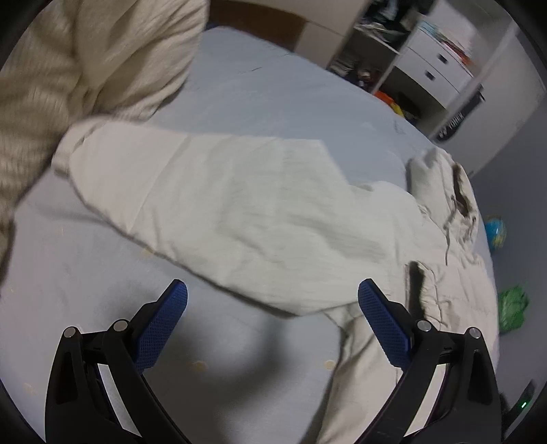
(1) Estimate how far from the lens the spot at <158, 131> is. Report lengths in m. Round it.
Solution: The z-distance from the camera to the spot at <158, 131> is 0.27 m.
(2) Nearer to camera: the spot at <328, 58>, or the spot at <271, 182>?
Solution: Looking at the spot at <328, 58> and the spot at <271, 182>, what sits nearer the lens is the spot at <271, 182>.
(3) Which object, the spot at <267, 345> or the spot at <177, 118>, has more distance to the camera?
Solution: Comparing the spot at <177, 118> and the spot at <267, 345>, the more distant object is the spot at <177, 118>.
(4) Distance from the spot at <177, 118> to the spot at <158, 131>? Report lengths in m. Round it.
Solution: The vector from the spot at <158, 131> to the spot at <177, 118> has a length of 0.06 m.
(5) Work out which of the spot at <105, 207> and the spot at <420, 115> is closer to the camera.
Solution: Comparing the spot at <105, 207> with the spot at <420, 115>, the nearer to the camera is the spot at <105, 207>.
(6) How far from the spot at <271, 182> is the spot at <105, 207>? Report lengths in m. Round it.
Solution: Straight-line distance, the spot at <105, 207> to the spot at <271, 182>: 0.20 m.
